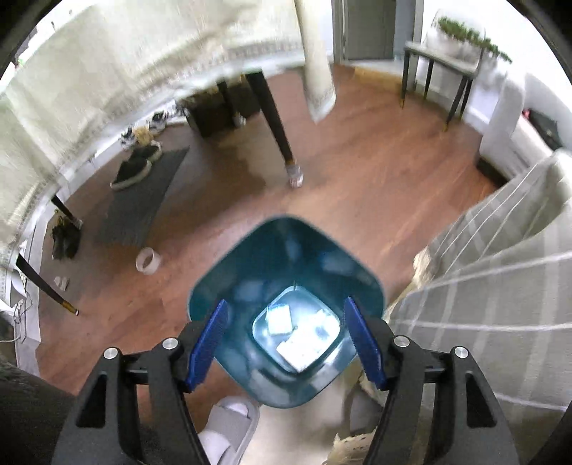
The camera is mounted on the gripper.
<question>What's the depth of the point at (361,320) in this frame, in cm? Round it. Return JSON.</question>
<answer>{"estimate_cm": 9}</answer>
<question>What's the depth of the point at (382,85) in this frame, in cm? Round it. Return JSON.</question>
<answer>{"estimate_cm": 112}</answer>
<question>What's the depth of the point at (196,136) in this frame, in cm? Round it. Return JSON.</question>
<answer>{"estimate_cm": 101}</answer>
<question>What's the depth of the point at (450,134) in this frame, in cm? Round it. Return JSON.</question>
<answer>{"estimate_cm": 85}</answer>
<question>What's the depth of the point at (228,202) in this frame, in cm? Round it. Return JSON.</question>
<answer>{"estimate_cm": 73}</answer>
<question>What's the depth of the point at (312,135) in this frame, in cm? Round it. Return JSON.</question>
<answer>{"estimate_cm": 89}</answer>
